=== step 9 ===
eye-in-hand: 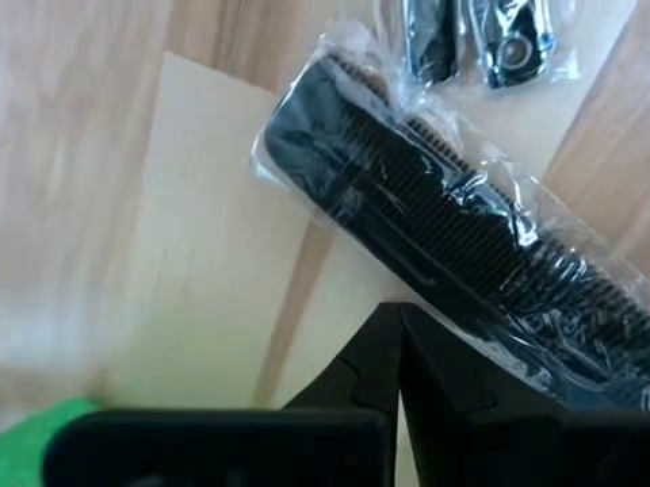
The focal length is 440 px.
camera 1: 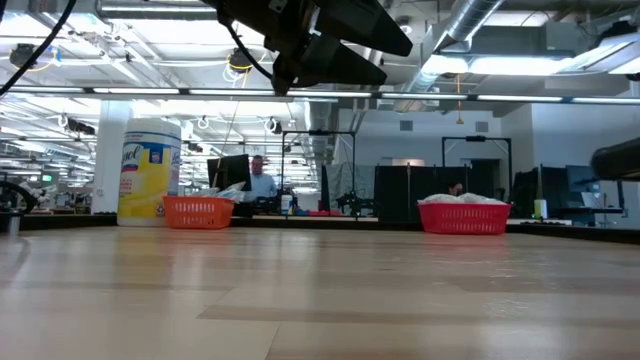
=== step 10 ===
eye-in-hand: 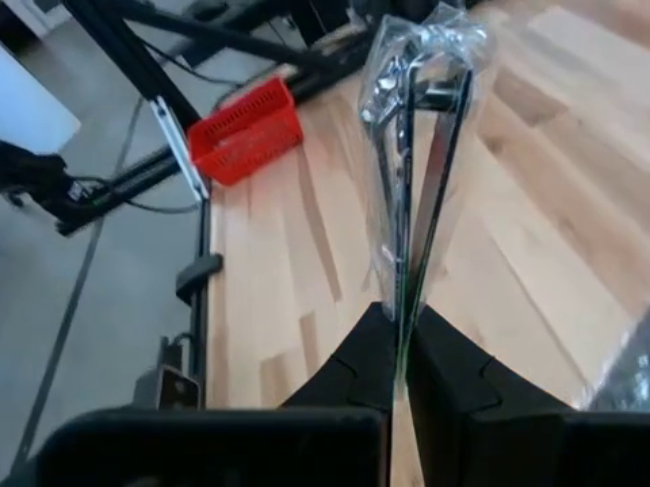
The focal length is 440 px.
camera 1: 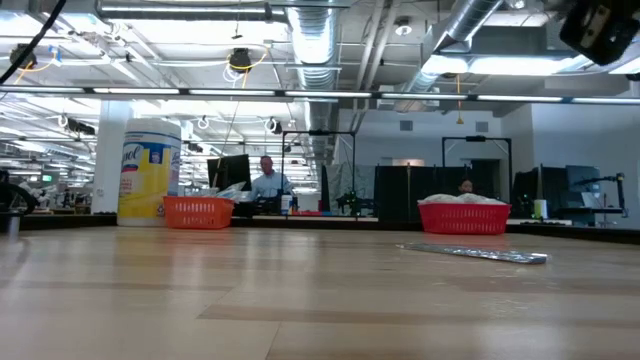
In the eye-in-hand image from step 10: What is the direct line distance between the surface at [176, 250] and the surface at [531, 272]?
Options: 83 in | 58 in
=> 83 in
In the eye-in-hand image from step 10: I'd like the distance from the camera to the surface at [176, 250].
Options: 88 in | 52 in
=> 88 in
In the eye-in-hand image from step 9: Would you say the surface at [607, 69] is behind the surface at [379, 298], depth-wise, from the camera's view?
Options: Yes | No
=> No
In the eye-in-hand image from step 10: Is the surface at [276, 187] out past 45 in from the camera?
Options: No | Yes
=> No
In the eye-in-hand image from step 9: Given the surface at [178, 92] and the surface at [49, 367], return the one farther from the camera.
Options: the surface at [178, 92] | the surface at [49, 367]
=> the surface at [49, 367]
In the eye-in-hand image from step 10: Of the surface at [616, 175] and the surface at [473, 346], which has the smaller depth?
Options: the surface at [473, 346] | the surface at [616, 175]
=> the surface at [473, 346]
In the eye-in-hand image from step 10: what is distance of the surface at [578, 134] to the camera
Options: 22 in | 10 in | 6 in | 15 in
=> 15 in
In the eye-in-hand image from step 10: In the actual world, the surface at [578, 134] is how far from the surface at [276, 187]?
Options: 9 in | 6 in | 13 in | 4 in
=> 13 in
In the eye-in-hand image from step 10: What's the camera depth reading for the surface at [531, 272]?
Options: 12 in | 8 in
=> 12 in
